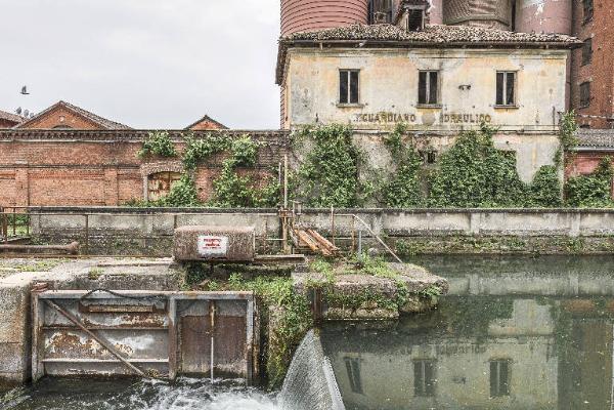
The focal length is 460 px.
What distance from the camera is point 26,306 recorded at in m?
8.55

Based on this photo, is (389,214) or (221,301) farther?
(389,214)

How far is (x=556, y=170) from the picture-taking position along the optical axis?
21.6 metres

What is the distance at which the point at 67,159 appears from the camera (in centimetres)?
2070

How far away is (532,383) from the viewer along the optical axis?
7930 millimetres

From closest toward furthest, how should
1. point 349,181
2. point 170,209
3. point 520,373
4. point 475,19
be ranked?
point 520,373 → point 170,209 → point 349,181 → point 475,19

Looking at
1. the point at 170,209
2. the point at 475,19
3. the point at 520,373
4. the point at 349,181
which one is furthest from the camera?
the point at 475,19

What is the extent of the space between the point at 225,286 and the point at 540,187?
686 inches

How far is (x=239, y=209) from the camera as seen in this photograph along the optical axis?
1756cm

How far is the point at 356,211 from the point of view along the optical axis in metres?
17.9

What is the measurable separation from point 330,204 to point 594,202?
12.2 m

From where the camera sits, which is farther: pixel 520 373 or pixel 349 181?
pixel 349 181

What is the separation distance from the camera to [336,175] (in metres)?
20.6

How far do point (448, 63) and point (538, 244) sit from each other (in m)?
8.93

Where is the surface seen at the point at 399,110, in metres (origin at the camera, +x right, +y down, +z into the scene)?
(4.25, -4.34, 21.30)

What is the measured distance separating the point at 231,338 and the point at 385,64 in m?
15.9

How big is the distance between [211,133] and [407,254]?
10.0m

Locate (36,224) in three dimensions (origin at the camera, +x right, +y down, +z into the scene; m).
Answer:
(-9.75, 0.72, 16.72)

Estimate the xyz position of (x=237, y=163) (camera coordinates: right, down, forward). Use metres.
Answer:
(-3.07, -1.84, 20.62)

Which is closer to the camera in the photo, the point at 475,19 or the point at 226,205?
the point at 226,205

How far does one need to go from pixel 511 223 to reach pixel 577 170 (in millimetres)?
6808

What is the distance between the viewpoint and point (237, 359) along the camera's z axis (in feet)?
29.0

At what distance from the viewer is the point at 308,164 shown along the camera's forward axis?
2069 cm
